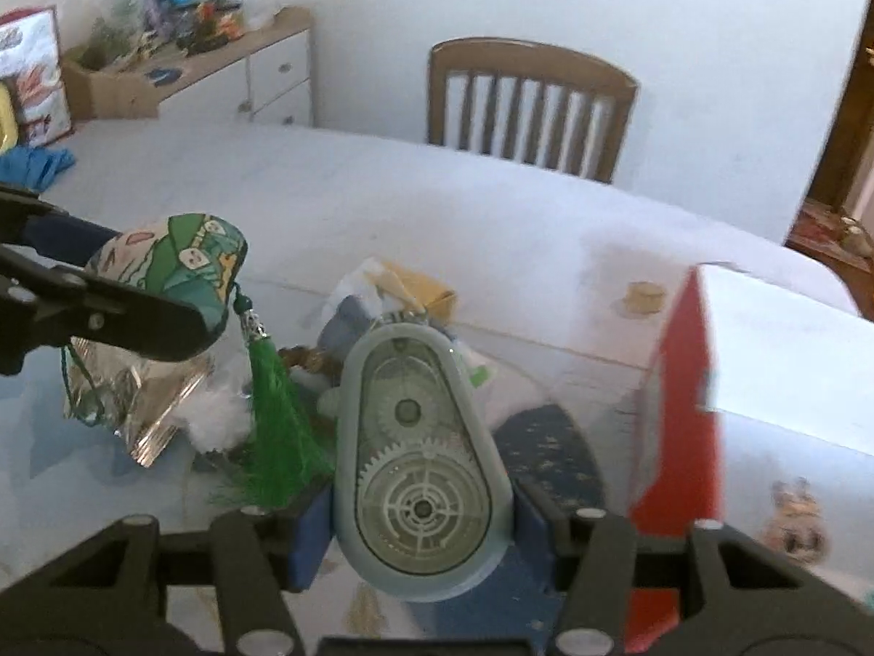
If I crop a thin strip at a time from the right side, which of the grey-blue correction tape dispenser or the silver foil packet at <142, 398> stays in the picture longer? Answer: The silver foil packet
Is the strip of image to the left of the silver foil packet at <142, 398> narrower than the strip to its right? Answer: Yes
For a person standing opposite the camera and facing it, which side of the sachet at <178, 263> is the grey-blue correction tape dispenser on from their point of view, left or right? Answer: Left
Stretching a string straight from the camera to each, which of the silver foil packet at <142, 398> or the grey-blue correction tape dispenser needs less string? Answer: The grey-blue correction tape dispenser
